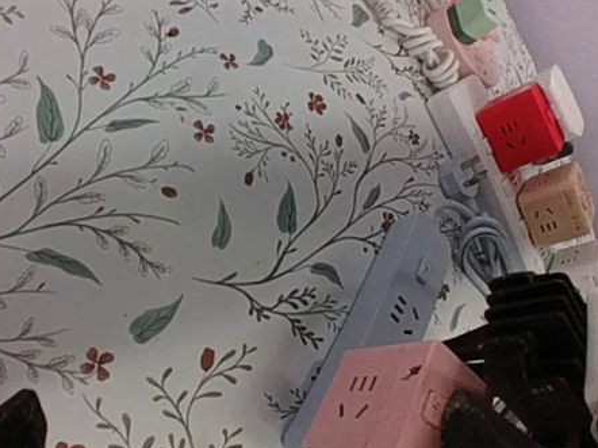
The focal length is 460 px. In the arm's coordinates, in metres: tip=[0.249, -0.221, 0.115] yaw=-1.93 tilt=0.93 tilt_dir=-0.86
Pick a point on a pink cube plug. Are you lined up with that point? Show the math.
Pink cube plug: at (376, 424)
Spot straight below the gripper: (102, 383)
Gap right in the image ≈ 0.093 m
Gap up in the image ≈ -0.016 m
Image right, in the arm's axes = (cos(yaw), sin(yaw)) = (cos(-1.93), sin(-1.93)) = (-0.352, -0.936)
Image up, in the arm's axes = (-sin(yaw), cos(yaw)) = (0.936, -0.352)
Move = gap right × image right + gap up × image up = 0.093 × (-0.352, -0.936) + (-0.016) × (0.936, -0.352) = (-0.048, -0.081) m
Target = tip + move = (0.249, -0.221) + (-0.048, -0.081) = (0.201, -0.302) m
Distance to move = √((-0.048)² + (-0.081)²) = 0.094 m
Lined up (within 0.02 m)? 0.094 ≥ 0.02, so no
